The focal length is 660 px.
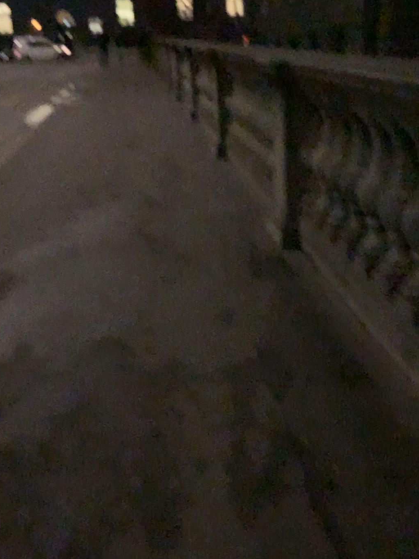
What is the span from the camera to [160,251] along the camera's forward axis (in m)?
4.02

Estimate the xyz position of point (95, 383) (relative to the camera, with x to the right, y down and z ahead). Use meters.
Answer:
(-0.44, 0.41, 2.54)

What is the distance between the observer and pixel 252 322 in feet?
9.69

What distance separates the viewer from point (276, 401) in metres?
2.32

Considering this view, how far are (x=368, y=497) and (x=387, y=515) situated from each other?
0.08 meters

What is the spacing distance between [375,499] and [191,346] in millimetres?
1149

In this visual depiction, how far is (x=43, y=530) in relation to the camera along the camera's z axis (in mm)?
1790

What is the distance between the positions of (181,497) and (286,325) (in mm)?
1165

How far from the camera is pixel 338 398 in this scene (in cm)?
231

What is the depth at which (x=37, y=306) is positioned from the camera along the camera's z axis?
3334 mm

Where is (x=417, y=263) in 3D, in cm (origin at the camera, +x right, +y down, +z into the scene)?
(73, -5, 232)

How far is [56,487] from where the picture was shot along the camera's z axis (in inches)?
77.3

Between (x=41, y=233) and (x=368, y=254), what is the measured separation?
101 inches

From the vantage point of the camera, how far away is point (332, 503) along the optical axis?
1.82 m

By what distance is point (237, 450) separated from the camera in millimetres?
2074

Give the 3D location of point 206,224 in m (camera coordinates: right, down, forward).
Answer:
(-0.02, -0.38, 4.47)
